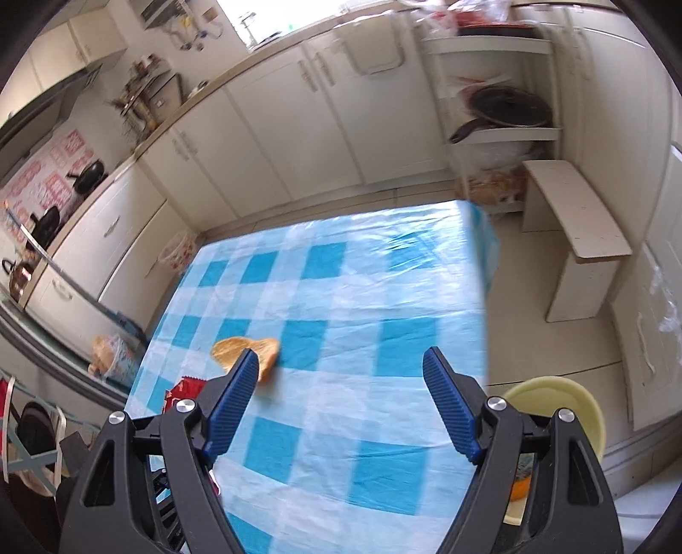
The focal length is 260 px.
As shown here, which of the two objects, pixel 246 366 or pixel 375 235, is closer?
pixel 246 366

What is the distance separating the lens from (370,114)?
0.791 metres

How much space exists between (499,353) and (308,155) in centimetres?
98.1

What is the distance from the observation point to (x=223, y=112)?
2.751ft

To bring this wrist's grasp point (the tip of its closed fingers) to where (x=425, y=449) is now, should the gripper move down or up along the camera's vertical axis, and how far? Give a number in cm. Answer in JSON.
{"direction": "down", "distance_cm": 8.2}

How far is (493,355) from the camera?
0.548 m

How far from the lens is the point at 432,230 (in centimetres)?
28.2

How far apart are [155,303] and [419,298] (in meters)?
1.442

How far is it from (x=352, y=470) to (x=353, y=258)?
0.223 m

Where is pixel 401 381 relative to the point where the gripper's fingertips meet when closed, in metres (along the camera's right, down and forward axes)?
(0.047, 0.041, 0.070)

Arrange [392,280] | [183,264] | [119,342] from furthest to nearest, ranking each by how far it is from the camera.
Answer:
[183,264], [119,342], [392,280]

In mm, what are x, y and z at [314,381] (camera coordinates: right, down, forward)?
(-25, 88, 230)

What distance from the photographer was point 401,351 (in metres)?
0.216

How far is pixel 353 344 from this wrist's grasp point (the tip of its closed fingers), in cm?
11.1

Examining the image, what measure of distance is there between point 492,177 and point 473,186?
0.076m

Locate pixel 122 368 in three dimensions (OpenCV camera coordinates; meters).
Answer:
(-0.917, 0.349, 0.774)

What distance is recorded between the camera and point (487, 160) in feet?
2.146

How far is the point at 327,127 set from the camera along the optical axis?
0.867 m

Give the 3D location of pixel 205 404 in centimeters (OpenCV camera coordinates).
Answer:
(-4.7, 4.1, 7.5)

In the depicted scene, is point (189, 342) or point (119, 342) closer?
point (189, 342)

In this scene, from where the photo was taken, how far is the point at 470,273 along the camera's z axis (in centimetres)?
23.1

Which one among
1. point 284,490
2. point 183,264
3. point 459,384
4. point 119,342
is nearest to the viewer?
point 459,384

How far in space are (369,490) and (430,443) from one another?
0.189 feet

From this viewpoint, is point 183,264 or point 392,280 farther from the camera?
point 183,264

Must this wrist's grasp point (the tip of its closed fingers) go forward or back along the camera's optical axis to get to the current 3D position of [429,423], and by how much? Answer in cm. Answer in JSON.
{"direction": "forward", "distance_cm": 3.9}

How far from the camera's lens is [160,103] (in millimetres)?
1067

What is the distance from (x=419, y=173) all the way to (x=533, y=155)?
0.480 metres
